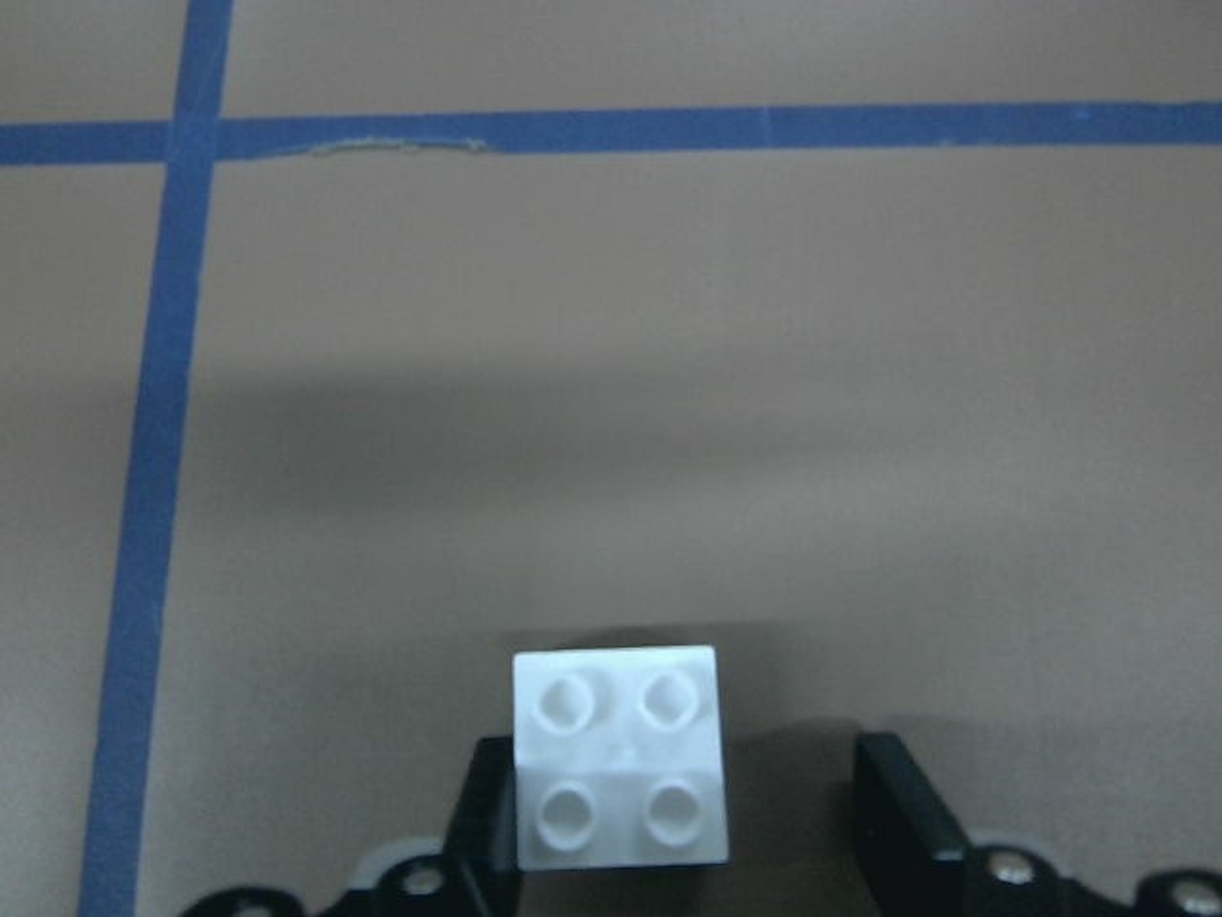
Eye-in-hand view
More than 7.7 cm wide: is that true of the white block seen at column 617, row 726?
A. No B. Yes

A

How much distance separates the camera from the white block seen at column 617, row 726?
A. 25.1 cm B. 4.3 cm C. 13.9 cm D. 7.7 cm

C

